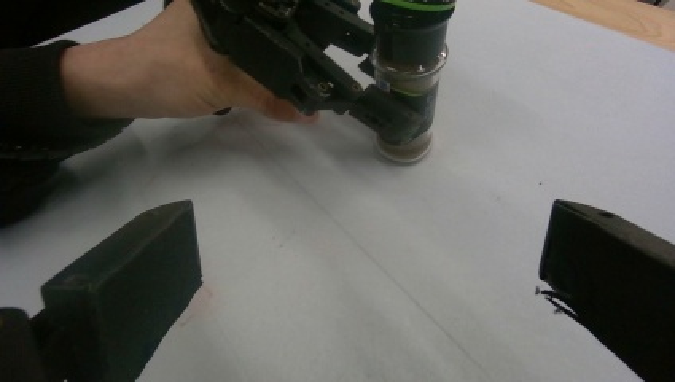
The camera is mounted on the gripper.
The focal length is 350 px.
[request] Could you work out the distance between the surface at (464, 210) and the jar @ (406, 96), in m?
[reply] Looks like 0.082m.
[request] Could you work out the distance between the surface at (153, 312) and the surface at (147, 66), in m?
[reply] Looks like 0.172m.
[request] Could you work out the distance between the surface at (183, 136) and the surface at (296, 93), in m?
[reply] Looks like 0.149m.
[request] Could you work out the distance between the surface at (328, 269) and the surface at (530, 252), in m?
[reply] Looks like 0.118m.
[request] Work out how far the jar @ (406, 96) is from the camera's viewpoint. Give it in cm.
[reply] It's about 19.2cm away.
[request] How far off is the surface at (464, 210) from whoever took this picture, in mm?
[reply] I'd estimate 219mm.
